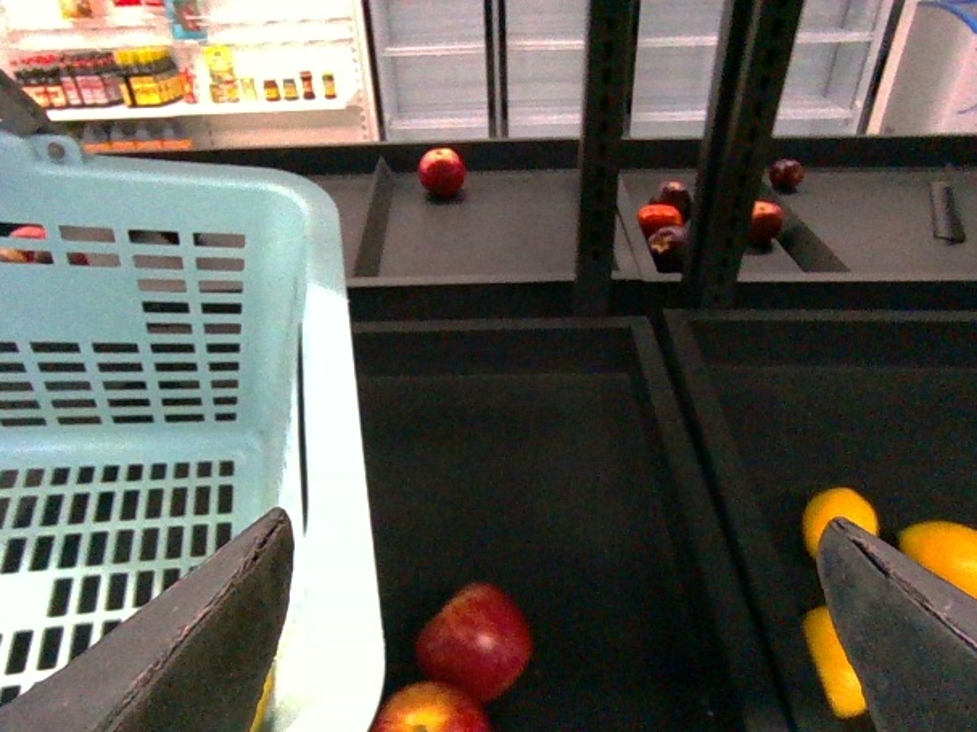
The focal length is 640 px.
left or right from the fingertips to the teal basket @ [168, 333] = left
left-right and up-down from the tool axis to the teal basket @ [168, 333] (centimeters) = left 19.7, down 8.1
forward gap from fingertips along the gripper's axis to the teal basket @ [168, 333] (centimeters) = 25.1
